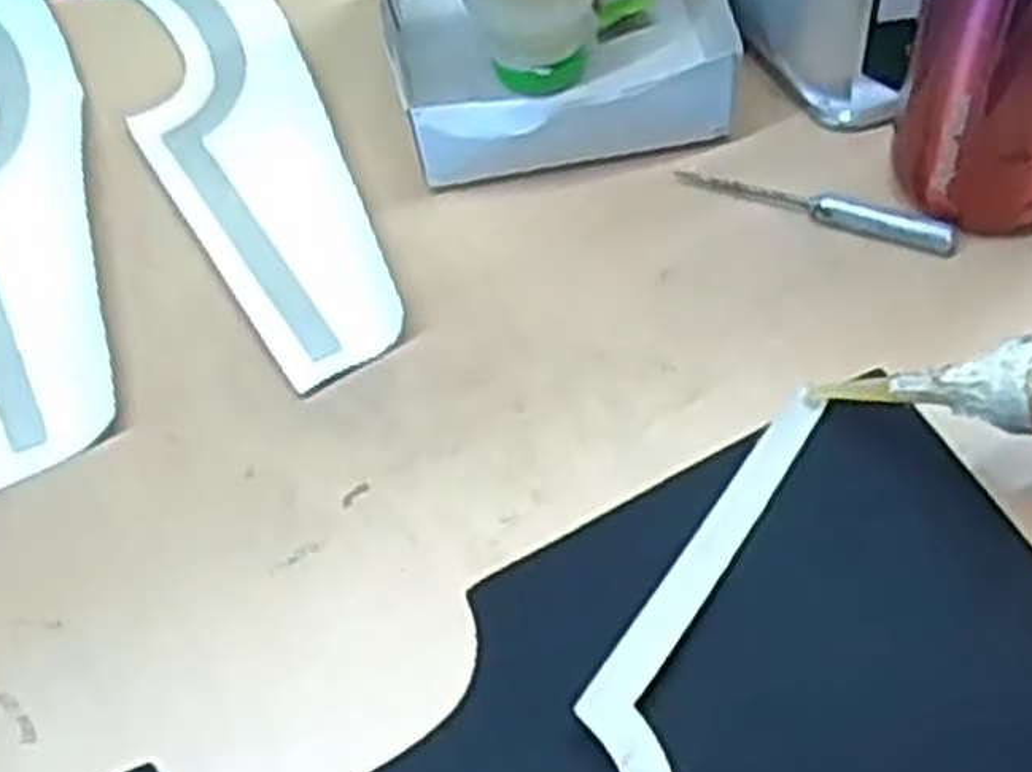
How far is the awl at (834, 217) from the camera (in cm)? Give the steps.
Edge pixels: (677, 170), (958, 243)
Real span ~ 11.6 cm
Span in the image = sqrt((958 - 677)**2 + (243 - 170)**2) = 290 px
Focal length ~ 1210 px
Distance from the camera = focal length * real span / span in the image = 1210 * 11.6 / 290 = 48.4 cm
